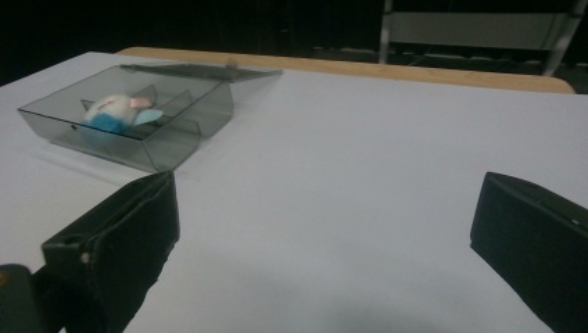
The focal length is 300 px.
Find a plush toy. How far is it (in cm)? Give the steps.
Position in the image: (119, 113)
Opposite edges: (86, 113), (161, 113)
Size in the image = 161 - 86 = 75 px
Real size ≈ 7.1 cm
Distance = focal length · real size / size in the image = 300 · 7.1 / 75 = 28.4 cm
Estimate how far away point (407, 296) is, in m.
0.17
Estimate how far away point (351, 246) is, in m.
0.20
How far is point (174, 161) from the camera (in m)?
0.28
